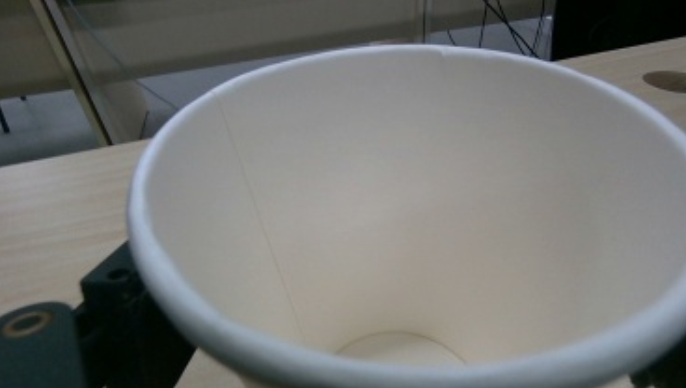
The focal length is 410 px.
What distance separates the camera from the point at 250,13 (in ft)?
4.42

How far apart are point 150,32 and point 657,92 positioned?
4.508ft

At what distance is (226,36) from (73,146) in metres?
0.91

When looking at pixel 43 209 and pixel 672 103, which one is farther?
pixel 672 103

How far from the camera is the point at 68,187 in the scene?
265 millimetres

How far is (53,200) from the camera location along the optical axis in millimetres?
253

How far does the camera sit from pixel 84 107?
4.366 ft

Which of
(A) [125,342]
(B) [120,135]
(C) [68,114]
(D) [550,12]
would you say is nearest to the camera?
(A) [125,342]

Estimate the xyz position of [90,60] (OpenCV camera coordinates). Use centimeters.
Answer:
(-78.7, -41.7, 127.3)

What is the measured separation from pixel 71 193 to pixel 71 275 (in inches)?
3.16

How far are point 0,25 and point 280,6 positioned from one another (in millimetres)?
800

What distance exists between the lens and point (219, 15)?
132.1 cm

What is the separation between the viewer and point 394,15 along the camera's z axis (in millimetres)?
1491

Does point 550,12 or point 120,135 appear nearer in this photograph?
point 120,135

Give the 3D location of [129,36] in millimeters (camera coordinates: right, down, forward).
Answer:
(-669, -496, 1276)

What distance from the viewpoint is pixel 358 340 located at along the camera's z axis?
171mm

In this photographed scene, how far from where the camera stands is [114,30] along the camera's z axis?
125.6 cm
